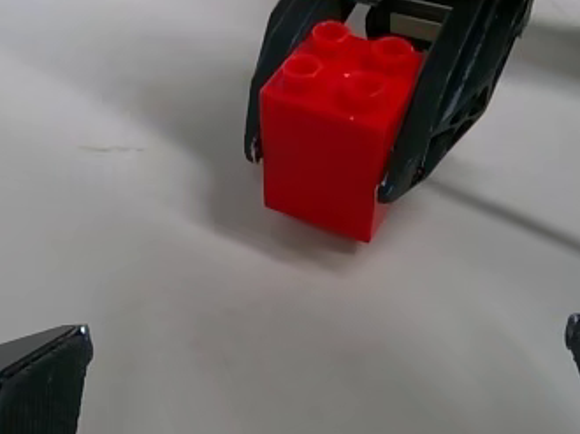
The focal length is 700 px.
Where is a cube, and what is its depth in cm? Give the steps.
Pixel: (338, 123)
Edge pixels: (302, 220), (352, 34)
Span in pixels = √((352 - 302)² + (220 - 34)²) = 193 px
Physical span ≈ 4.7 cm
Distance = focal length × physical span / span in pixels = 700 × 4.7 / 193 = 17.0 cm
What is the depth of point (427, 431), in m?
0.143
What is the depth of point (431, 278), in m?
0.178
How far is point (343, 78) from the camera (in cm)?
16.1
